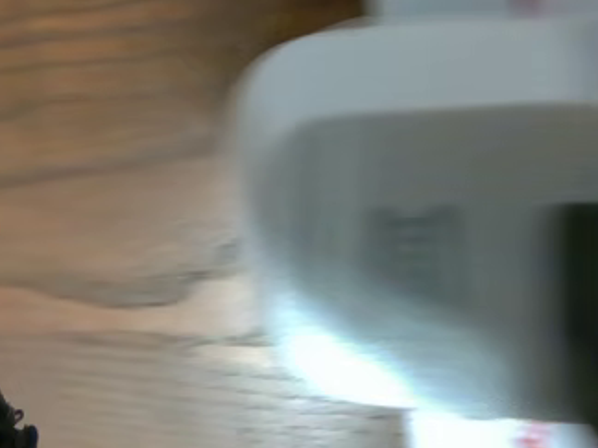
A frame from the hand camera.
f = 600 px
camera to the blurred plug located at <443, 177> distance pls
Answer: 6.2cm
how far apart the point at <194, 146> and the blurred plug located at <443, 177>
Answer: 8.3cm
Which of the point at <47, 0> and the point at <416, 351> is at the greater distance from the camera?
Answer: the point at <47, 0>
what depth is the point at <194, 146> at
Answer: 13.4cm
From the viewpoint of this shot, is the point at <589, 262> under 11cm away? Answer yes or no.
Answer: yes
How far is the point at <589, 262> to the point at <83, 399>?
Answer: 16.1cm
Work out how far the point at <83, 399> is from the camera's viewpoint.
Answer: 18.1cm
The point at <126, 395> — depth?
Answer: 17.5cm
